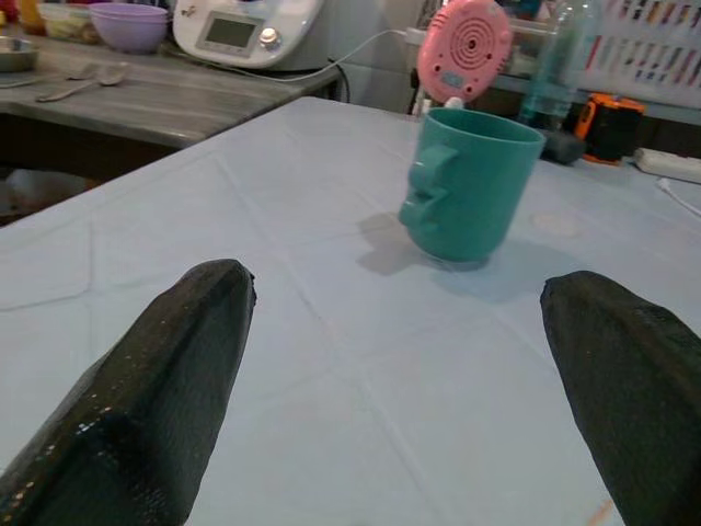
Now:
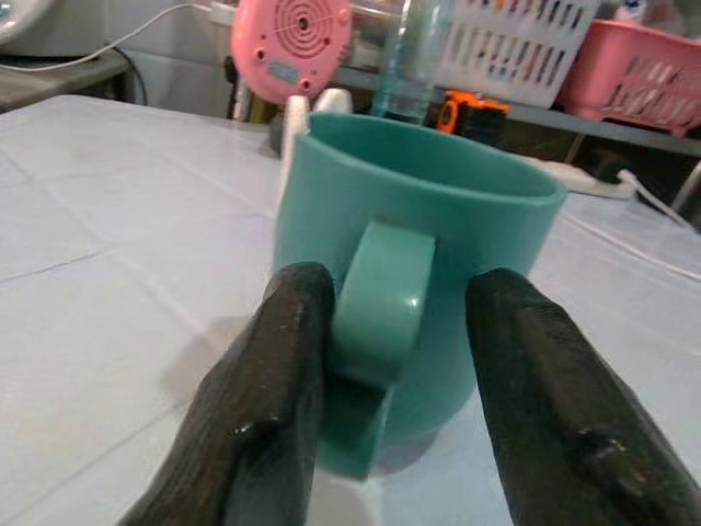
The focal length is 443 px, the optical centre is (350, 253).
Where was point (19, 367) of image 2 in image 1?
[312, 206]
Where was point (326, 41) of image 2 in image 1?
[489, 56]
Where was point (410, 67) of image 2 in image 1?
[557, 74]
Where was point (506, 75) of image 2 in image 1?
[654, 78]
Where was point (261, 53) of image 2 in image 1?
[437, 67]
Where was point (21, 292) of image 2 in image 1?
[307, 184]
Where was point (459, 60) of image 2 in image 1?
[606, 67]
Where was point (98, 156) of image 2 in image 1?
[329, 133]
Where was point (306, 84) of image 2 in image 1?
[469, 89]
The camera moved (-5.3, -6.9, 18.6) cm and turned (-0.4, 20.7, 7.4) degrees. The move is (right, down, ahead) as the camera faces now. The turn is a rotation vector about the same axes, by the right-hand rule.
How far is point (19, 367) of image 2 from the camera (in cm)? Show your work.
Match in image 1: (312, 206)
Lens distortion: small
Corrected for the turn = (312, 206) rotated by (0.4, -20.7, -7.4) degrees = (131, 215)
Disparity in y = 215 − 367 = -152 px
Pixels from centre = 215 − 253 = -38 px
Depth = (focal length × move down − pixels from centre × move ahead) ÷ disparity = (443 × (-6.9) − (-38) × 18.6) ÷ (-152) = (-3056.7 − (-706.8)) ÷ (-152) = -2349.9 ÷ (-152) = 15.5 cm
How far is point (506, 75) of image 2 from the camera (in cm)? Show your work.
Match in image 1: (654, 78)
Lens distortion: small
Corrected for the turn = (654, 78) rotated by (0.4, -20.7, -7.4) degrees = (439, 77)
Disparity in x = 439 − 506 = -67 px
Pixels from centre = 439 − 350 = 89 px
Depth = (focal length × move right − pixels from centre × move ahead) ÷ disparity = (443 × (-5.3) − 89 × 18.6) ÷ (-67) = (-2347.9 − 1655.4) ÷ (-67) = -4003.3 ÷ (-67) = 59.8 cm
